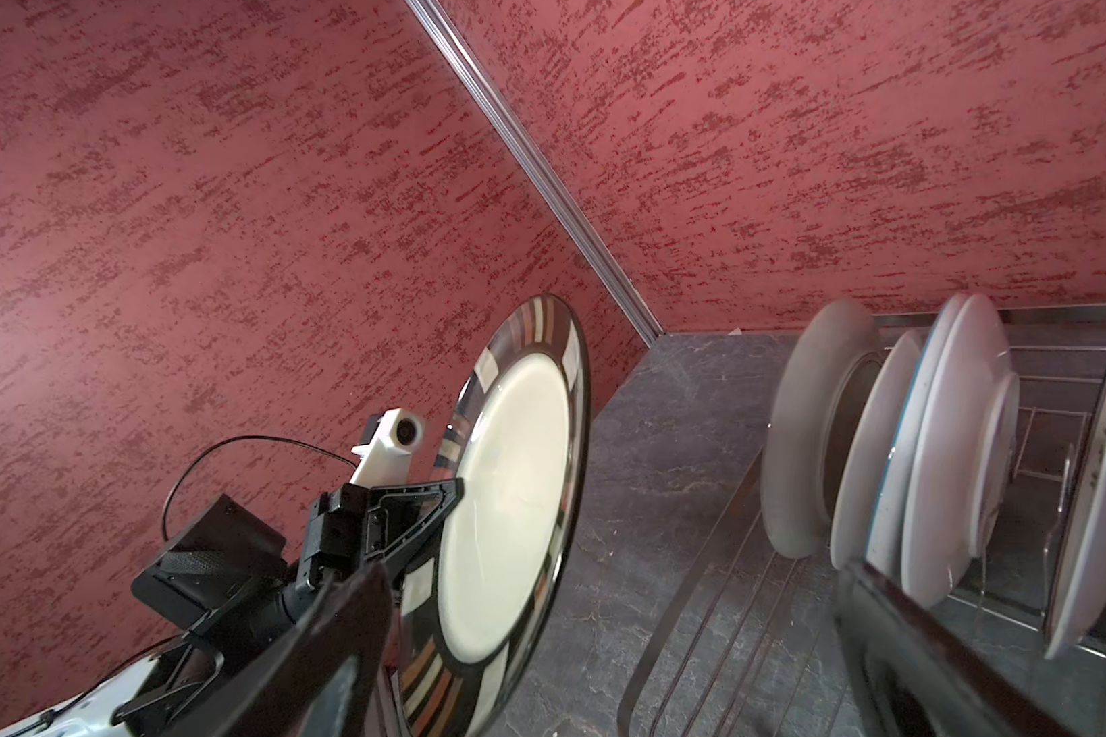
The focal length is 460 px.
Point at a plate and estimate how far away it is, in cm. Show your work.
Position in the image: (828, 376)
Opposite edges: (776, 549), (853, 300)
Size in the image = sqrt((853 - 776)^2 + (549 - 300)^2) = 261 px
Actual size: about 18.7 cm
Depth = focal length * actual size / size in the image = 460 * 18.7 / 261 = 33.0 cm
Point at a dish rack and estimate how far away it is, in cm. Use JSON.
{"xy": [739, 674], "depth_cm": 39.5}
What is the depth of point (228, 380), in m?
0.626
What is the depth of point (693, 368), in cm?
79.0
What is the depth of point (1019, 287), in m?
0.467
